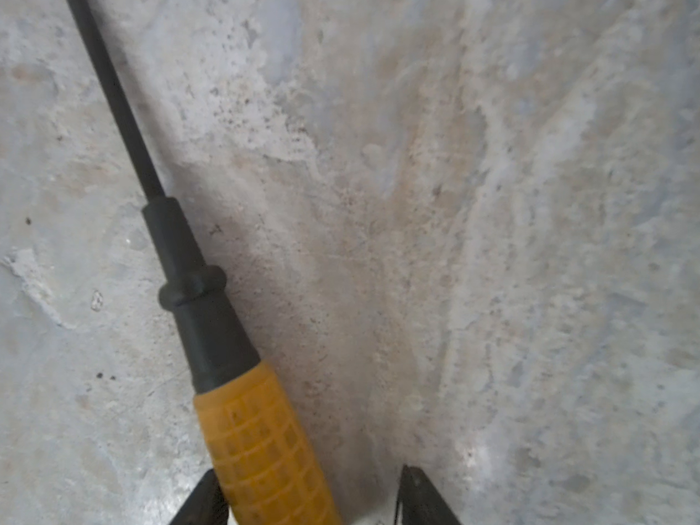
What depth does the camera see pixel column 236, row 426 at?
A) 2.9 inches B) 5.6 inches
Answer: A
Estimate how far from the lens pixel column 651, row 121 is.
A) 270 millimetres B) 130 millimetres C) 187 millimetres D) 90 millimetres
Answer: D
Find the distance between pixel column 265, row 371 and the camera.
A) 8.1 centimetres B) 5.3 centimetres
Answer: A
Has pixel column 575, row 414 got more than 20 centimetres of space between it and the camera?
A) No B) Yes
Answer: A
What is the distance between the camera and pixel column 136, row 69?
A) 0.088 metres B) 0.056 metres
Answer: A
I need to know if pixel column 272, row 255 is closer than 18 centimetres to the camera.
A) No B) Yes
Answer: B
